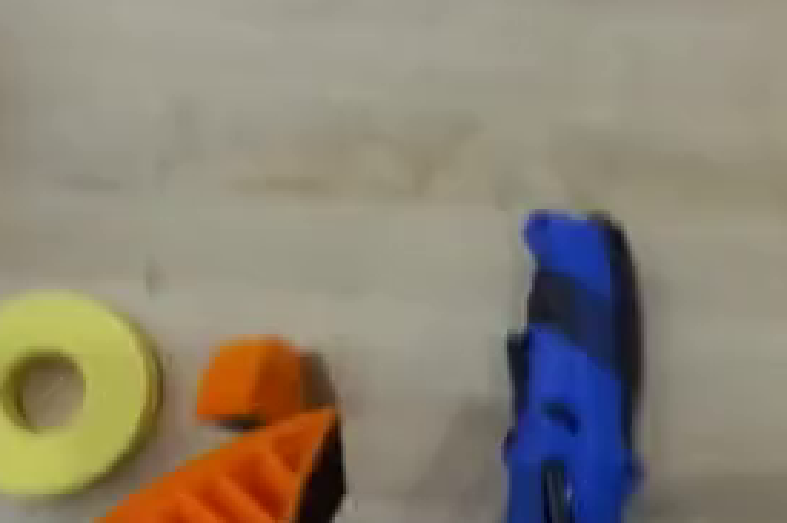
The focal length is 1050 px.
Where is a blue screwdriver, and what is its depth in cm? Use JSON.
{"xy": [576, 350], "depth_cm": 42.8}
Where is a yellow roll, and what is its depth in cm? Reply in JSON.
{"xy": [35, 464], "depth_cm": 44.3}
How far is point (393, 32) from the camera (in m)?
0.50
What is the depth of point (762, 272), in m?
0.47
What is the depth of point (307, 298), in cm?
47.2
